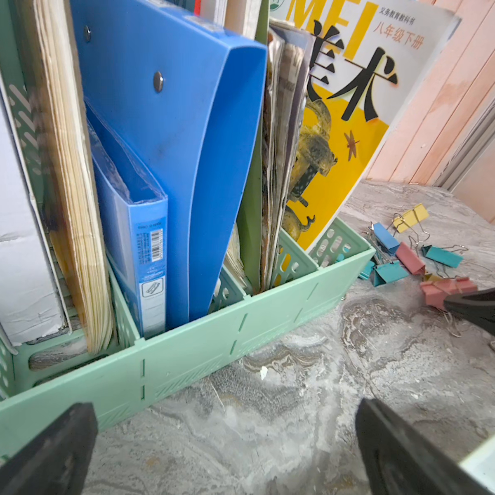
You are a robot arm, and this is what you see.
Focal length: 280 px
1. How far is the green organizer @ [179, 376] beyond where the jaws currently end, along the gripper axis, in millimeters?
88
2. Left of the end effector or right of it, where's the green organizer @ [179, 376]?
left
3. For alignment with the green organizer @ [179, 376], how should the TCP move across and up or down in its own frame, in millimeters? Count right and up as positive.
[-35, -88]
